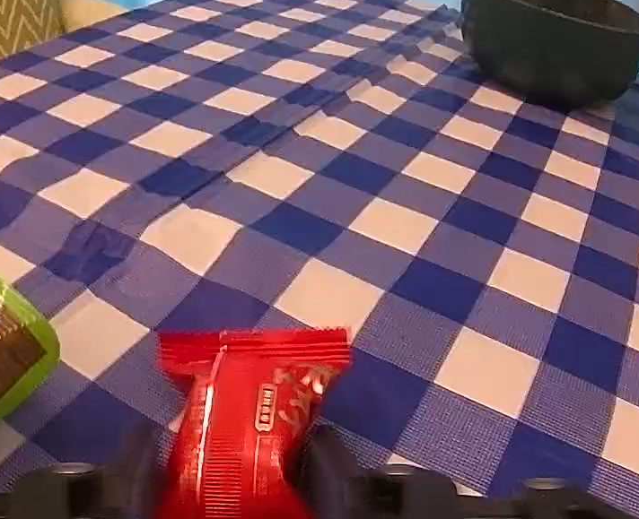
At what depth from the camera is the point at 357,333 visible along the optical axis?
0.210 m

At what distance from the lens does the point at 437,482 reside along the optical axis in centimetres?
9.2

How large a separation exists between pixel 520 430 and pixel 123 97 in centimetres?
25.2

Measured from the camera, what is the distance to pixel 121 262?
0.740 feet

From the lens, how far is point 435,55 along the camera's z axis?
1.401 feet

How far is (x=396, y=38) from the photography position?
1.455 feet

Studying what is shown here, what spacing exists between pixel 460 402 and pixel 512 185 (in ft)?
0.455

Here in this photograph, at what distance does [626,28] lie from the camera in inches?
14.42

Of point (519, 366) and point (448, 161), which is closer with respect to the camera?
point (519, 366)

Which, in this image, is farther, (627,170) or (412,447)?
(627,170)

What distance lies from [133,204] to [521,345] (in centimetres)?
15.1

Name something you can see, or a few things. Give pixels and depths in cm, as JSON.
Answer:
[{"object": "red candy packet", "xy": [249, 449], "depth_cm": 12.8}]

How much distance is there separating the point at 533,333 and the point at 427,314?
0.037 m

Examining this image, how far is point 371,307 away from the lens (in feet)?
0.723

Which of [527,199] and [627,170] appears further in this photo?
[627,170]

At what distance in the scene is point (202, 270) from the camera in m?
0.226

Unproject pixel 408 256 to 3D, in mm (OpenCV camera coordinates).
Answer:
(33, -1, 245)

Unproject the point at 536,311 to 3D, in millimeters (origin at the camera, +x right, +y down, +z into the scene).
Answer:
(77, 18, 229)
